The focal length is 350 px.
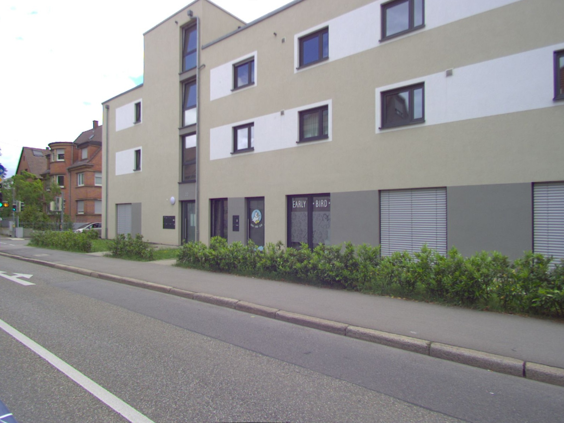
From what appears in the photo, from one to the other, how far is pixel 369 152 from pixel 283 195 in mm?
3807

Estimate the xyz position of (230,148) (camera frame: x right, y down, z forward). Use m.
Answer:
(-2.41, -2.80, 16.05)

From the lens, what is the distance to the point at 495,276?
575 centimetres

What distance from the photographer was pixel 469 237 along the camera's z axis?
10284 millimetres

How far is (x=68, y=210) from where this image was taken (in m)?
36.7

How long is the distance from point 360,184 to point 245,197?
5.35 m

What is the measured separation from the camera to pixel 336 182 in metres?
12.8

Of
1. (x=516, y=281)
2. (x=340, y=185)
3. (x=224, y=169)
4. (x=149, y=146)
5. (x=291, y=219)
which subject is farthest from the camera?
(x=149, y=146)

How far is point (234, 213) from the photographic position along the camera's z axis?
15.8 m

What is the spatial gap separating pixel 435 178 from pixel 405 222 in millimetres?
1586

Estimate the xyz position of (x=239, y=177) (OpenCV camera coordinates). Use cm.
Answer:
(-191, -149, 1566)

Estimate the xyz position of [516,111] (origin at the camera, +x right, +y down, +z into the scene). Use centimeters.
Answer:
(608, -254, 967)

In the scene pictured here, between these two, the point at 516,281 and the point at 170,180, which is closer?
the point at 516,281

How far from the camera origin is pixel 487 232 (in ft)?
32.9

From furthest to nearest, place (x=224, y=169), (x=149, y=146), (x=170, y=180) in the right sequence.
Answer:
(x=149, y=146)
(x=170, y=180)
(x=224, y=169)

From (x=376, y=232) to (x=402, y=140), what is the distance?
9.78ft

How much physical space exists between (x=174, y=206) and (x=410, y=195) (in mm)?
12160

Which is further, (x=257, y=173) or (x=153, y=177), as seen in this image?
(x=153, y=177)

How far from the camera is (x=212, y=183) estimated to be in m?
16.7

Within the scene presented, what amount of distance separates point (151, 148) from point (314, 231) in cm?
1174

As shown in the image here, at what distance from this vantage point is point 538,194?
31.1 ft

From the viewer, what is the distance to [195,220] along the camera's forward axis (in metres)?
18.0

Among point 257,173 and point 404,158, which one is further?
point 257,173
